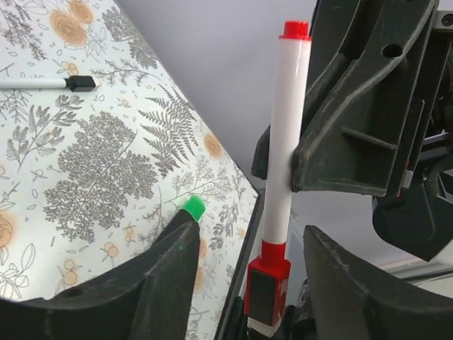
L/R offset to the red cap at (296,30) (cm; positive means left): -1.3
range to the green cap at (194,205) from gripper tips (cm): 27.4
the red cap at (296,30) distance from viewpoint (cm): 9.3
